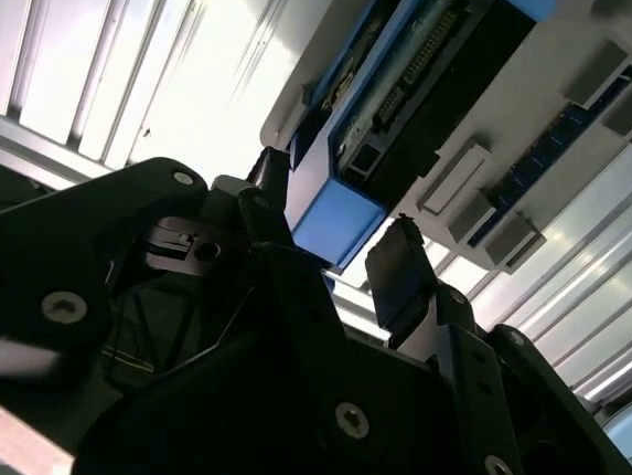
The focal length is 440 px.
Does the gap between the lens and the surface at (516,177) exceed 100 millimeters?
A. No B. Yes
B.
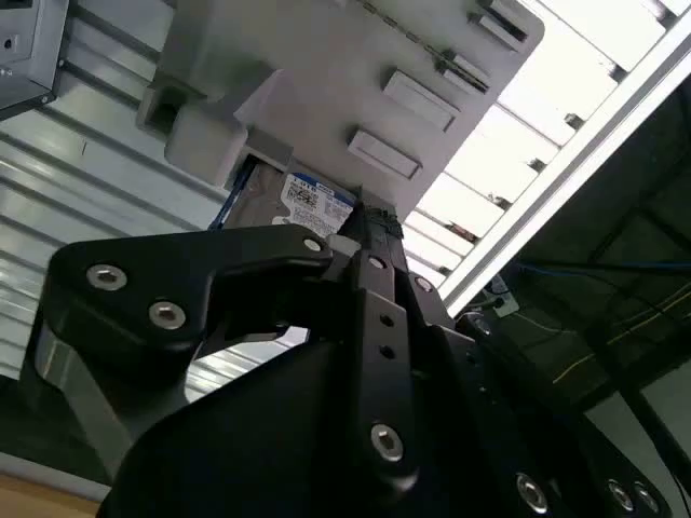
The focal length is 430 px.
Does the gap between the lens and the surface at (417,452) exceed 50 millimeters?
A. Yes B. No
A.
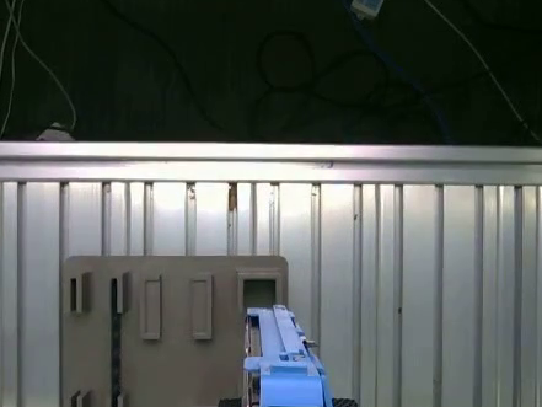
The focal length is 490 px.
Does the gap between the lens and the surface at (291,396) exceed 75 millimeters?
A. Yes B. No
A.
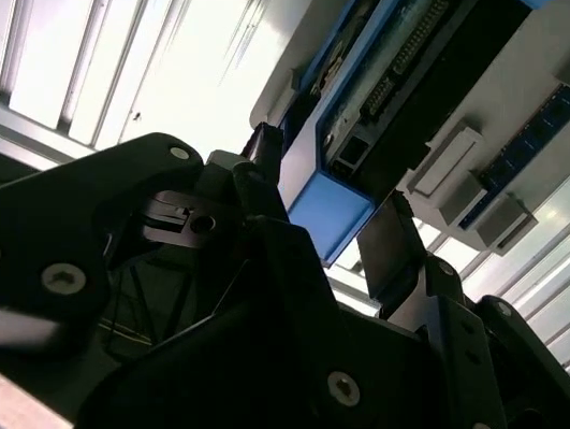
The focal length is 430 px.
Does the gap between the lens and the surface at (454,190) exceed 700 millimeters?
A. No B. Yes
A.
